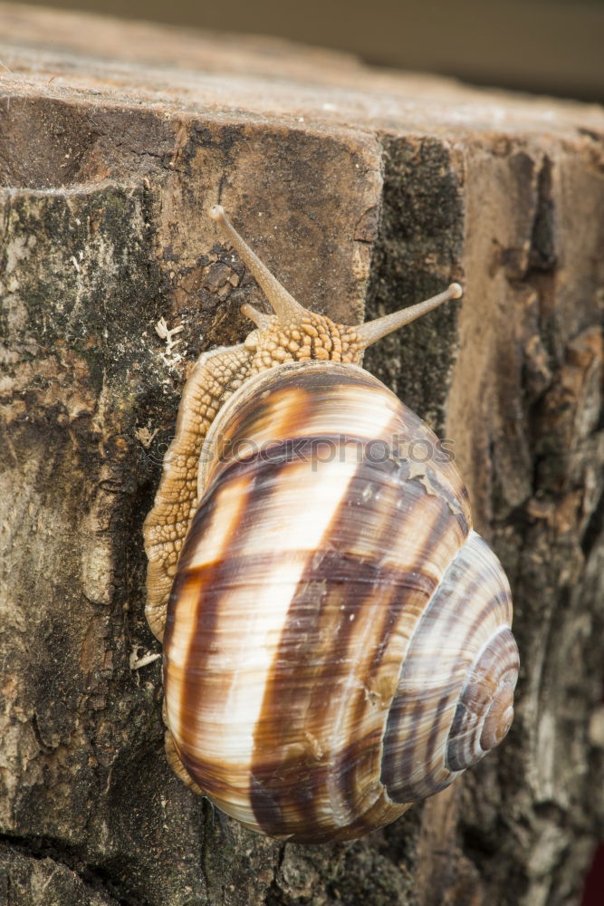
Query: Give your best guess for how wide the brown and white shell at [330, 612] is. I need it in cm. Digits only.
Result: 4.1
